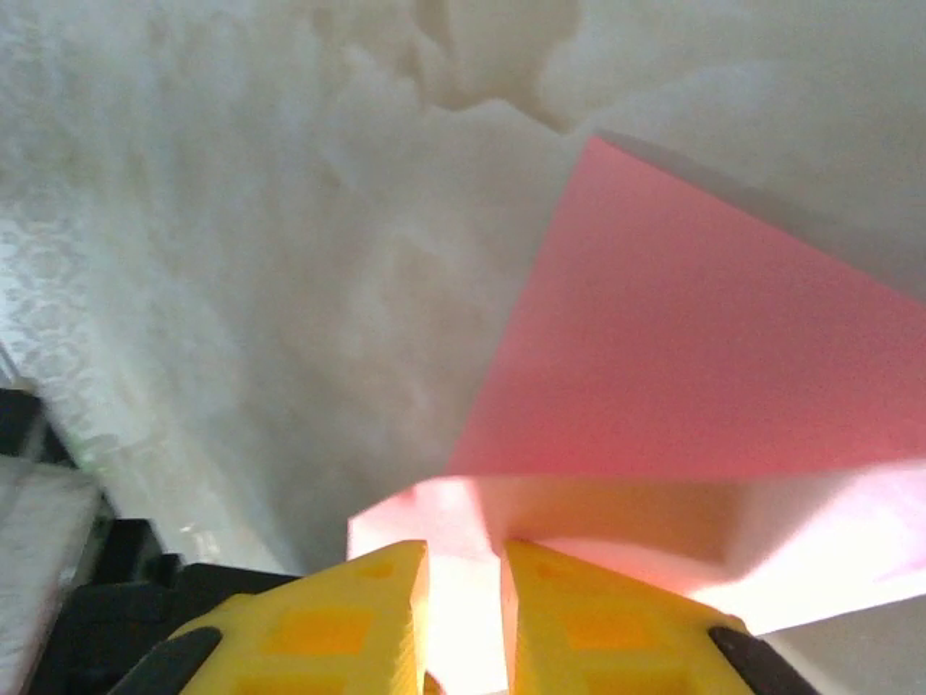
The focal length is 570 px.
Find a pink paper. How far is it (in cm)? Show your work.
Position in the image: (683, 340)
Opposite edges: (519, 303), (889, 461)
Apparent size = √((889 − 519)² + (461 − 303)²) = 402 px
True size ≈ 6.3 cm
Depth = focal length × true size / apparent size = 570 × 6.3 / 402 = 8.9 cm
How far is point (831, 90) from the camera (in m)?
0.073
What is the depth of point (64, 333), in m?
0.336
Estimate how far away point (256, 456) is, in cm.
19.7
